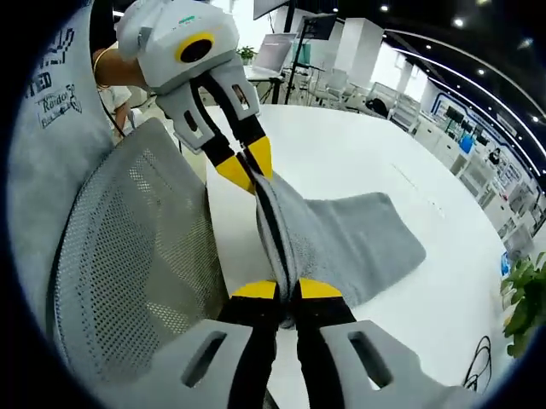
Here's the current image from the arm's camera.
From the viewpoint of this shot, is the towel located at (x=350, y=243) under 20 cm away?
No.
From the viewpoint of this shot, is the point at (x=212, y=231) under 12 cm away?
No.
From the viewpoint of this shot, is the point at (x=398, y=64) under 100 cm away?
No.
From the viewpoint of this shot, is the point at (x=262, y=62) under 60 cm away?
No.
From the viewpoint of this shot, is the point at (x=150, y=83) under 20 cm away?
Yes.
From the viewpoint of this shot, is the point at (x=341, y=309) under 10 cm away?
Yes.
